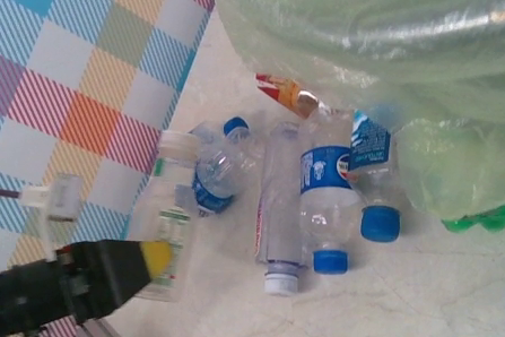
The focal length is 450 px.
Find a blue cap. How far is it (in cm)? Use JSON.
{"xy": [380, 219], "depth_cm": 36.0}
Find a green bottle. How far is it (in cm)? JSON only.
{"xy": [493, 219], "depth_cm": 31.0}
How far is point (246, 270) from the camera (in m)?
0.524
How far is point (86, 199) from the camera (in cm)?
80.5
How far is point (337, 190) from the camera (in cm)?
39.6
